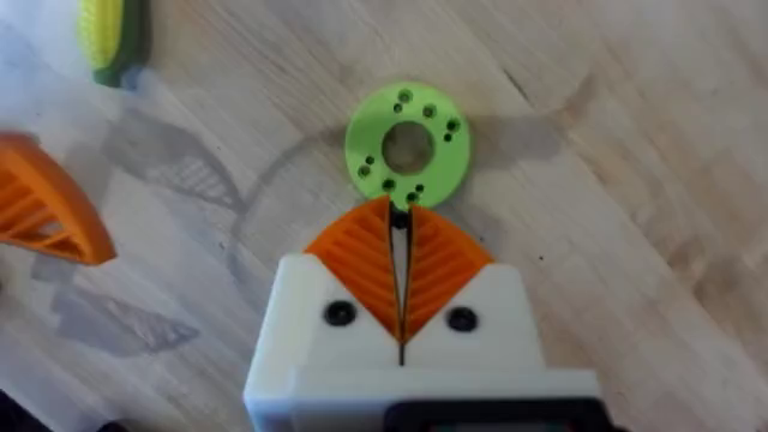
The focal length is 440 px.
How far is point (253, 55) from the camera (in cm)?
31.2
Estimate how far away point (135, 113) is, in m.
0.31
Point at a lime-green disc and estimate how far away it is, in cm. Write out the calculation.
Location: (406, 102)
Endpoints: (346, 145), (469, 145)
Apparent size = 469 - 346 = 123 px
Actual size ≈ 8.7 cm
Distance = focal length × actual size / apparent size = 440 × 8.7 / 123 = 31.1 cm
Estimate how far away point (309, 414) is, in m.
0.11
